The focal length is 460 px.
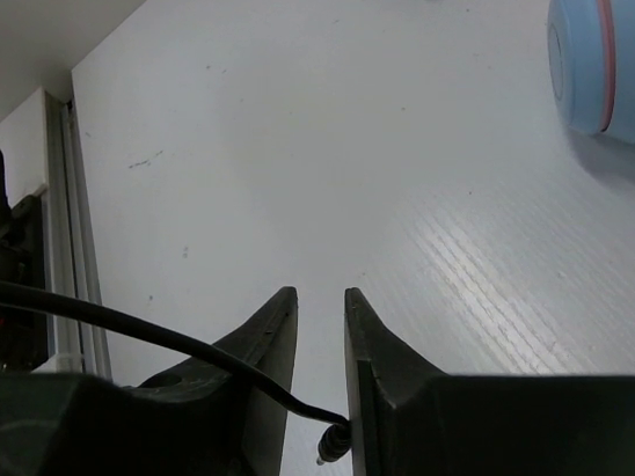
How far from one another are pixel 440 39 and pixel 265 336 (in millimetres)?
254

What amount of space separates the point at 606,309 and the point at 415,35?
213mm

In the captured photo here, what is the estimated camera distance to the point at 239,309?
280mm

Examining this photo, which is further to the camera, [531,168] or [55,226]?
[55,226]

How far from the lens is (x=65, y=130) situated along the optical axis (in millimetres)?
532

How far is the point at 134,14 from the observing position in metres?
0.55

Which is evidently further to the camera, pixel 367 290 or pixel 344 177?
pixel 344 177

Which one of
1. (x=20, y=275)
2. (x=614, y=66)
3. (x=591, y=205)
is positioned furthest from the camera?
(x=20, y=275)

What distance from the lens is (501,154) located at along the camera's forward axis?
0.771 ft

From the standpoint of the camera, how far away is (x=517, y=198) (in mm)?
221

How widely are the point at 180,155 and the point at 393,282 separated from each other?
0.23 metres

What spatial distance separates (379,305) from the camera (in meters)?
0.12

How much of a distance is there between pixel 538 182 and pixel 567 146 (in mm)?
23

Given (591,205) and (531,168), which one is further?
(531,168)

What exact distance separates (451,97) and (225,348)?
225 millimetres

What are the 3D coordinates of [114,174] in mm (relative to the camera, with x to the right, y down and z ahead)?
(-184, -58, 419)

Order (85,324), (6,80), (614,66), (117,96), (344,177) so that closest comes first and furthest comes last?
1. (614,66)
2. (344,177)
3. (85,324)
4. (117,96)
5. (6,80)

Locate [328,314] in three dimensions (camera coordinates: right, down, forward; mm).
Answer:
(6, 41, 247)

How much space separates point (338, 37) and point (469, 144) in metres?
0.15

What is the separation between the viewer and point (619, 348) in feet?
0.57

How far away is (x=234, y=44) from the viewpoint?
1.348ft

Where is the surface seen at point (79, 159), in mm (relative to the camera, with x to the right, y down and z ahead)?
(-243, -81, 473)

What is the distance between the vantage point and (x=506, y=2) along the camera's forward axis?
27.7 cm
